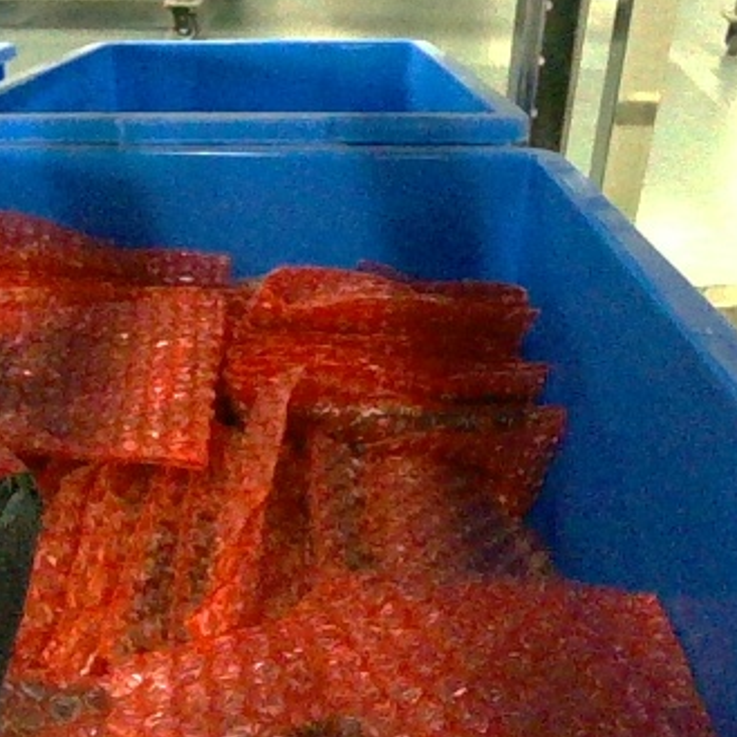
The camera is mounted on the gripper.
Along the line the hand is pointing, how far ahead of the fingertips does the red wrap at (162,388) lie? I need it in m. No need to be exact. 0.23 m
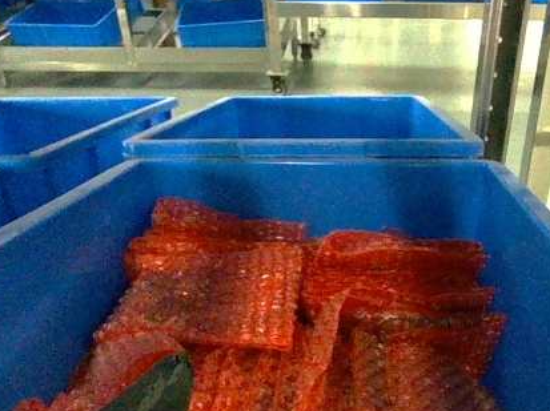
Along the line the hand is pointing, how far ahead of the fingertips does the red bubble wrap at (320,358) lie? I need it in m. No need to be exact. 0.18 m
